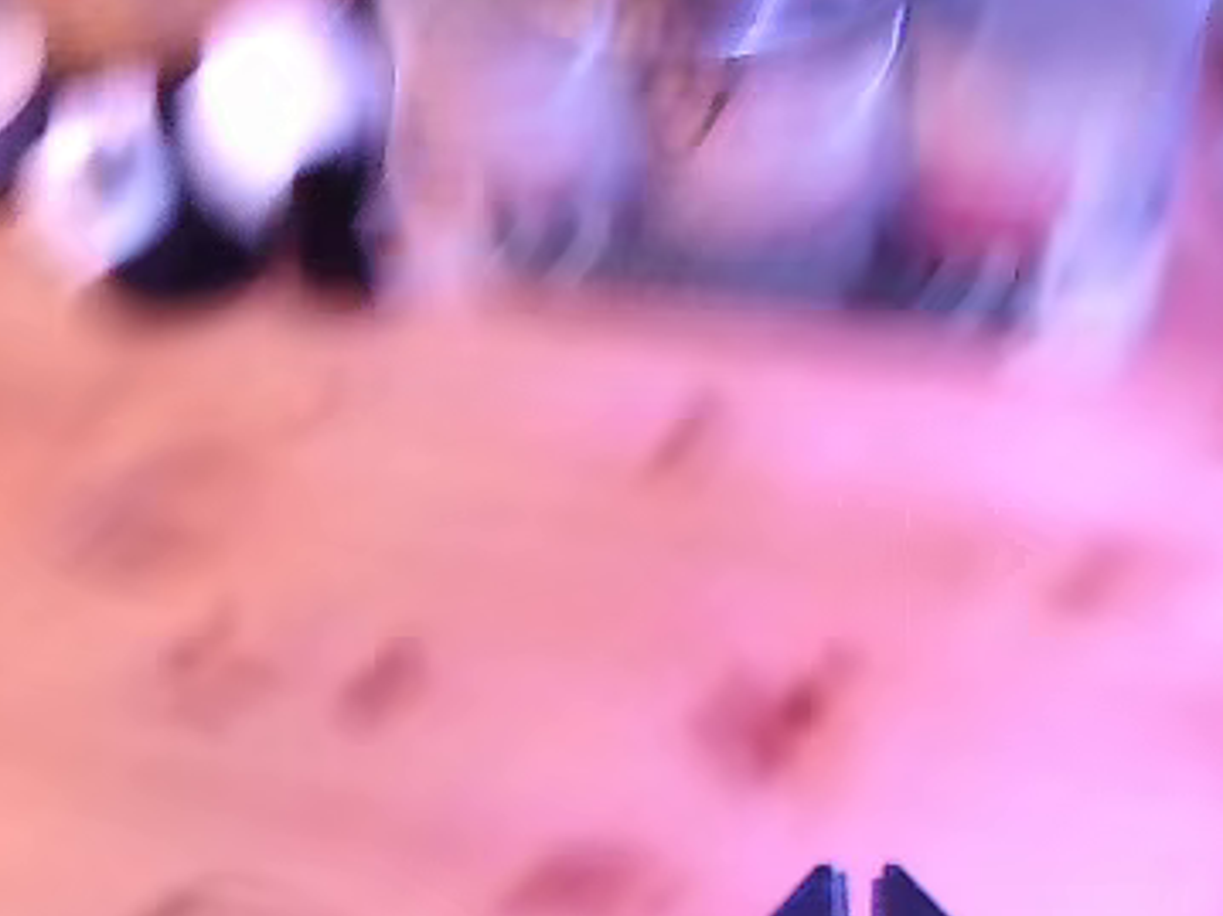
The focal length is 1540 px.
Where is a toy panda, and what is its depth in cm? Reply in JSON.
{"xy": [172, 182], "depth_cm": 63.7}
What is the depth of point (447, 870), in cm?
48.7
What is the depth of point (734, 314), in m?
0.629
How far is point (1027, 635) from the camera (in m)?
0.536
